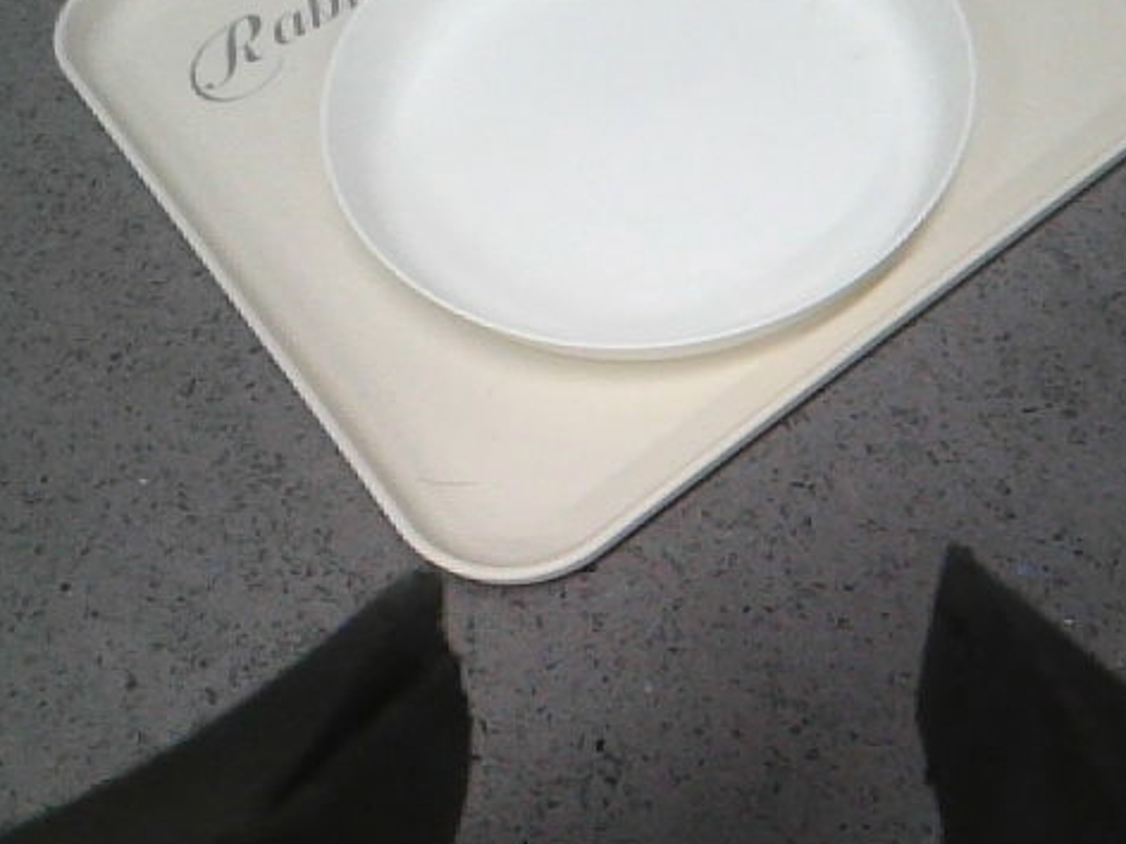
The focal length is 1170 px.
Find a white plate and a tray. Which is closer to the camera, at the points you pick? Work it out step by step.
White plate: at (645, 108), depth: about 34.7 cm
Tray: at (514, 458), depth: about 29.4 cm
Depths: 29.4 < 34.7
Closer to the camera: tray
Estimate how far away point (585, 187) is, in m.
0.333
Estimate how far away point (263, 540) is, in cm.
29.0
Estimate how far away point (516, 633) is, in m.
0.273
